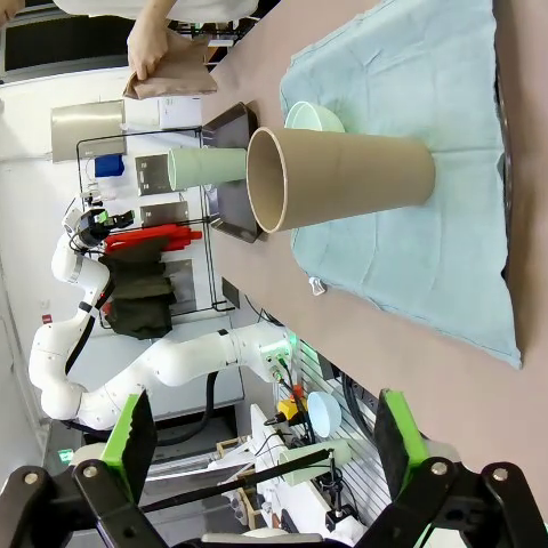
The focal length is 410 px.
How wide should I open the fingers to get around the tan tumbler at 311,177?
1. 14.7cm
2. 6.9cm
2
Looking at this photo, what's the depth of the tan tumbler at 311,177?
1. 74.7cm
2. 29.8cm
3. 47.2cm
2
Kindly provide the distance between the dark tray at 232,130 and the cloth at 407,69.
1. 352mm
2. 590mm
2
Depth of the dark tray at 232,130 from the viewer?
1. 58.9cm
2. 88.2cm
2
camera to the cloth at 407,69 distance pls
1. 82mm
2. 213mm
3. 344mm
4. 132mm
3
